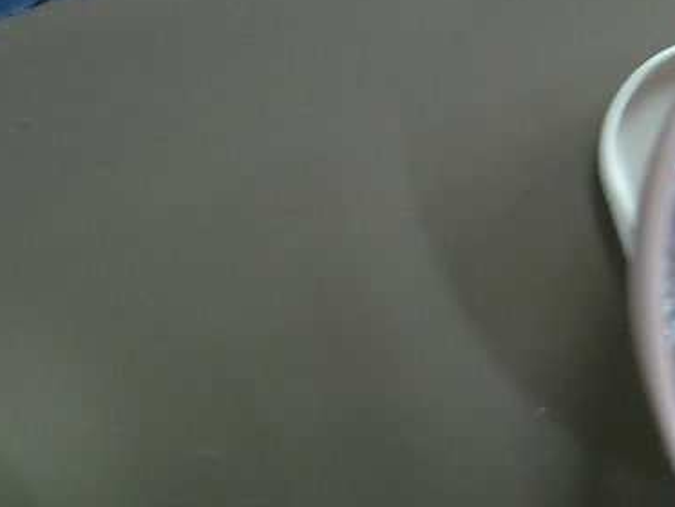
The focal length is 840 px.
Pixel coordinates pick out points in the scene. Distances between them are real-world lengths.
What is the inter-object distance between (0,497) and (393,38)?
0.670ft

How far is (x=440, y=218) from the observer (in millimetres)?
274

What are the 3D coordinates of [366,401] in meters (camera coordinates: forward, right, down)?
(0.280, 0.009, 0.048)

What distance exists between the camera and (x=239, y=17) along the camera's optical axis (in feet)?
0.89

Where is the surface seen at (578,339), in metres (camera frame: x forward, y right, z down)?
(0.274, 0.077, 0.027)

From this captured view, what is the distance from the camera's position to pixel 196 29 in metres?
0.27

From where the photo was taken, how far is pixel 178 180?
278 millimetres

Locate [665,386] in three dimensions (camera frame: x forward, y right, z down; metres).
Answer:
(0.172, 0.065, 0.026)

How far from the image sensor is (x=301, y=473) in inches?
11.16

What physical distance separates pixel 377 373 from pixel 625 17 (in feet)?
0.46

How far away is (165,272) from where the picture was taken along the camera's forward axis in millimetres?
281

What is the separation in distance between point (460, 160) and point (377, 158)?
0.03 m

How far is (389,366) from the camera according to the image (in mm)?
279

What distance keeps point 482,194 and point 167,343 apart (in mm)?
116

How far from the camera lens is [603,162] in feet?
0.85

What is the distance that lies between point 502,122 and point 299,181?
6.9 centimetres

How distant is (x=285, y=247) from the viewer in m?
0.28

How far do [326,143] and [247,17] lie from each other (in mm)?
50
